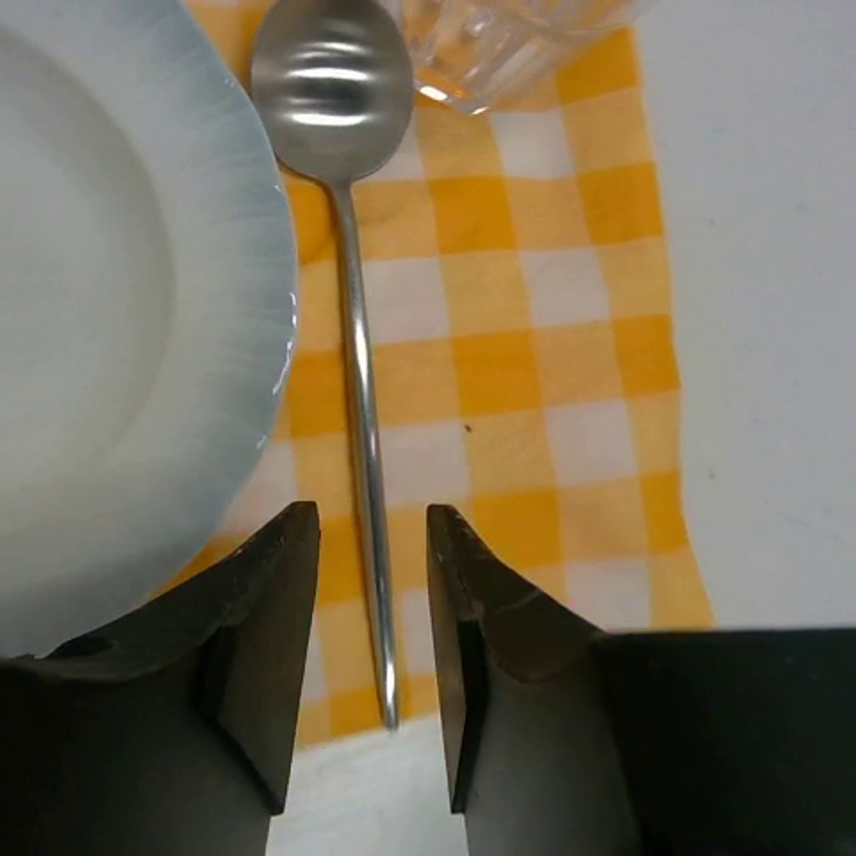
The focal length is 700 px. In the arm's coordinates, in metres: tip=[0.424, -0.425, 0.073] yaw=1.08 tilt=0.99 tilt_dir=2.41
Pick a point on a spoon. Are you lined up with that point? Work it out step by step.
Spoon: at (330, 70)
Where the gripper would land if lowered vertically: (327, 505)
Error right in the image: about -0.003 m
Error up in the image: about 0.118 m
Image right, in the arm's axes = (cos(yaw), sin(yaw)) = (cos(1.08), sin(1.08)) = (0.471, 0.882)
Image up, in the arm's axes = (-sin(yaw), cos(yaw)) = (-0.882, 0.471)
Move = error right * image right + error up * image up = -0.003 * (0.471, 0.882) + 0.118 * (-0.882, 0.471) = (-0.105, 0.053) m
New position = tip + move = (0.424, -0.425) + (-0.105, 0.053) = (0.319, -0.372) m
Distance to move = sqrt((-0.105)^2 + 0.053^2) = 0.118 m
Lined up (within 0.02 m)? 0.118 >= 0.02, so no
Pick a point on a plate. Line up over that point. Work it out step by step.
Plate: at (66, 259)
Where the gripper would land if lowered vertically: (327, 505)
Error right in the image: about -0.069 m
Error up in the image: about 0.063 m
Image right, in the arm's axes = (cos(yaw), sin(yaw)) = (cos(1.08), sin(1.08)) = (0.471, 0.882)
Image up, in the arm's axes = (-sin(yaw), cos(yaw)) = (-0.882, 0.471)
Move = error right * image right + error up * image up = -0.069 * (0.471, 0.882) + 0.063 * (-0.882, 0.471) = (-0.088, -0.031) m
New position = tip + move = (0.424, -0.425) + (-0.088, -0.031) = (0.336, -0.456) m
Distance to move = sqrt((-0.088)^2 + (-0.031)^2) = 0.093 m
Lined up already (within 0.02 m)? 0.093 >= 0.02, so no
